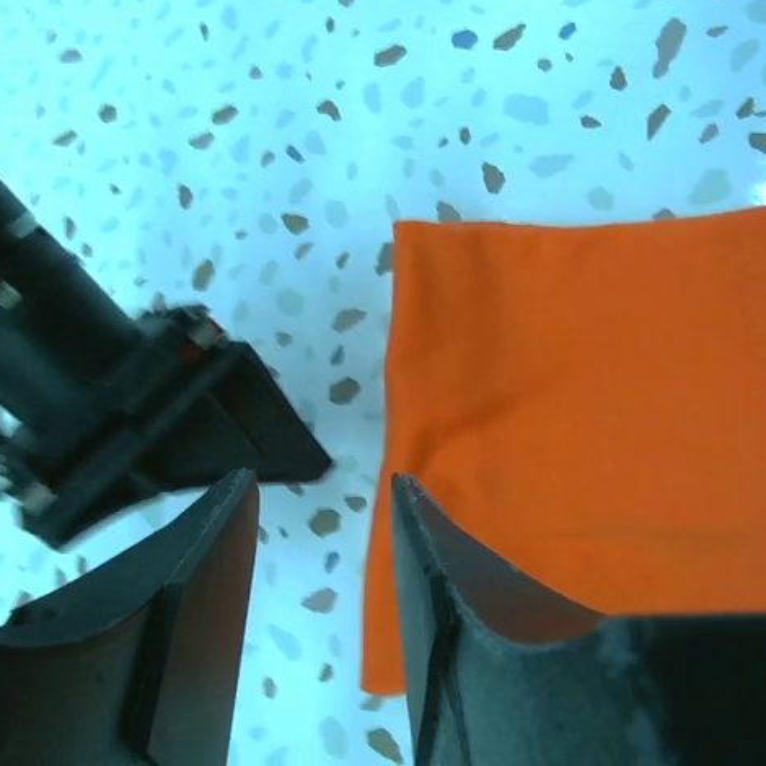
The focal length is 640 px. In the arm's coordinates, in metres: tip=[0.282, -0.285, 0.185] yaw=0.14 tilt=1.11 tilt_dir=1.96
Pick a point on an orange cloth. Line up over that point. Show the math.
Orange cloth: at (631, 403)
Spot straight below the gripper: (479, 498)
Gap right in the picture ≈ 0.064 m
Gap up in the picture ≈ 0.035 m
Picture right, in the arm's axes = (cos(yaw), sin(yaw)) = (cos(0.14), sin(0.14)) = (0.990, 0.140)
Picture up, in the arm's axes = (-sin(yaw), cos(yaw)) = (-0.140, 0.990)
Move = gap right · picture right + gap up · picture up = 0.064 · (0.990, 0.140) + 0.035 · (-0.140, 0.990) = (0.058, 0.044) m
Goal = tip + move = (0.282, -0.285) + (0.058, 0.044) = (0.340, -0.241) m
Distance to move = √(0.058² + 0.044²) = 0.073 m
Lined up before the move (within 0.02 m)? 0.073 ≥ 0.02, so no
